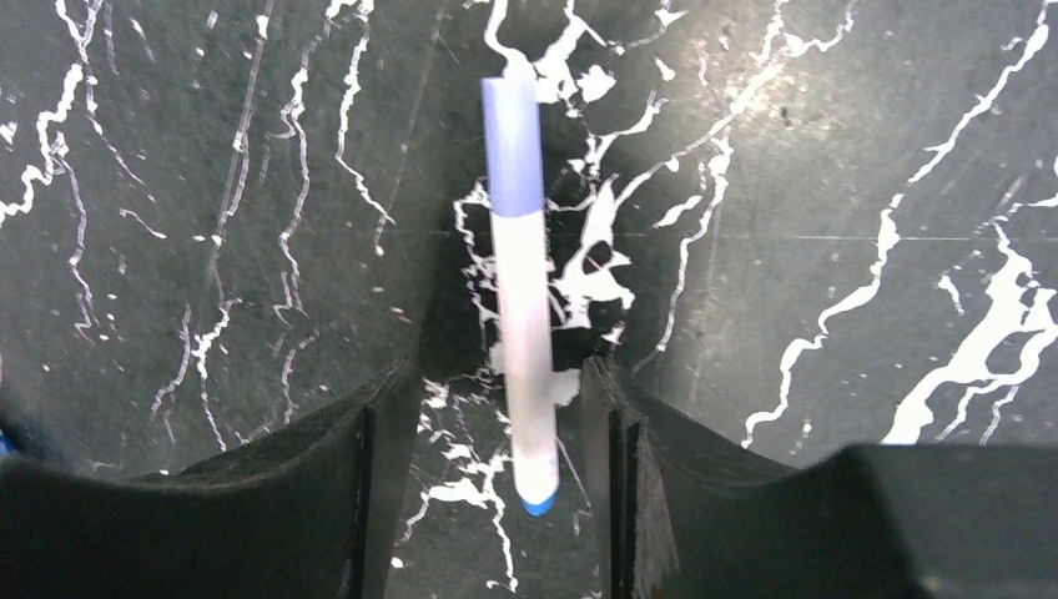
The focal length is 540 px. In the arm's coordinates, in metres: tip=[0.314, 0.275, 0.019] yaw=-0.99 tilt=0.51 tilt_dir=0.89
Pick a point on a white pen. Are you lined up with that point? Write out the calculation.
White pen: at (525, 361)
Going straight down, the gripper lands at: (499, 367)
Offset right in the picture ≈ 0.007 m
Offset up in the picture ≈ 0.004 m
Picture right, in the arm's axes = (cos(yaw), sin(yaw)) = (cos(-0.99), sin(-0.99)) = (0.549, -0.836)
Picture up, in the arm's axes = (-sin(yaw), cos(yaw)) = (0.836, 0.549)
Move = offset right × picture right + offset up × picture up = 0.007 × (0.549, -0.836) + 0.004 × (0.836, 0.549) = (0.007, -0.004) m
Target = tip + move = (0.314, 0.275) + (0.007, -0.004) = (0.321, 0.271) m
Distance to move = √(0.007² + (-0.004)²) = 0.008 m
Lined up (within 0.02 m)? 0.008 < 0.02, so yes
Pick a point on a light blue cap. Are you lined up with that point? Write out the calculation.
Light blue cap: at (512, 137)
Going straight down, the gripper lands at: (499, 367)
Offset right in the picture ≈ 0.004 m
Offset up in the picture ≈ 0.061 m
Picture right, in the arm's axes = (cos(yaw), sin(yaw)) = (cos(-0.99), sin(-0.99)) = (0.549, -0.836)
Picture up, in the arm's axes = (-sin(yaw), cos(yaw)) = (0.836, 0.549)
Move = offset right × picture right + offset up × picture up = 0.004 × (0.549, -0.836) + 0.061 × (0.836, 0.549) = (0.053, 0.030) m
Target = tip + move = (0.314, 0.275) + (0.053, 0.030) = (0.367, 0.305) m
Distance to move = √(0.053² + 0.030²) = 0.061 m
Lined up (within 0.02 m)? 0.061 ≥ 0.02, so no
